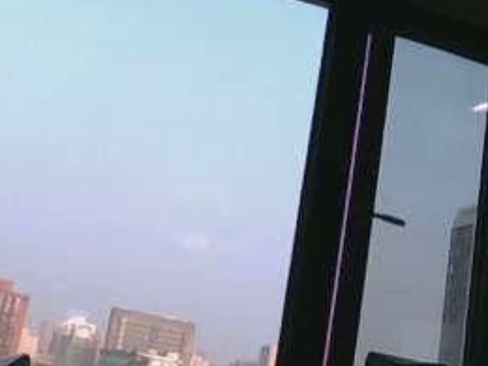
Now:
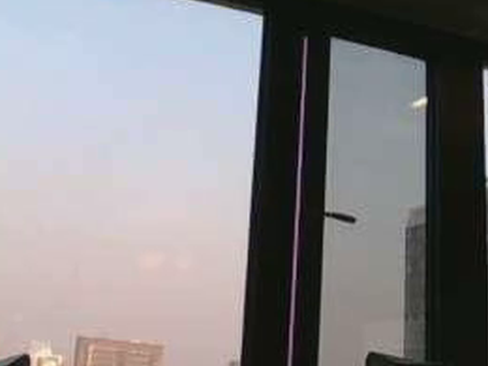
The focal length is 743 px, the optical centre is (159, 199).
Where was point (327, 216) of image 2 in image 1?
[376, 217]
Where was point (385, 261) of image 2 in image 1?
[430, 266]
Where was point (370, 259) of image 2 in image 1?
[415, 263]
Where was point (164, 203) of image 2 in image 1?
[213, 189]
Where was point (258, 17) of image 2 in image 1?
[323, 11]
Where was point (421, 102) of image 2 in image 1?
[482, 106]
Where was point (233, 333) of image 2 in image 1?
[270, 323]
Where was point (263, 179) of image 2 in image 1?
[314, 173]
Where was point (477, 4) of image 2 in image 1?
out of view
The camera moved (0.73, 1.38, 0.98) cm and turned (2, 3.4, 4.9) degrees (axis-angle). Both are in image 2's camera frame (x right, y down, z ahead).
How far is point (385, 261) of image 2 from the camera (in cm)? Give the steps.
Same point in image 1: (430, 266)
Lens distortion: small
Without the rotation = (430, 266) rotated by (-2, -3.4, -4.9) degrees = (388, 269)
Disparity in y = 269 − 261 = 8 px, too small to triangulate
Depth ≈ 120.5 cm
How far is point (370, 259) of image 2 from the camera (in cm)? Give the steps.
Same point in image 1: (415, 263)
Lens distortion: small
Without the rotation = (415, 263) rotated by (-2, -3.4, -4.9) degrees = (373, 268)
Disparity in y = 268 − 259 = 9 px, too small to triangulate
Depth ≈ 119.9 cm
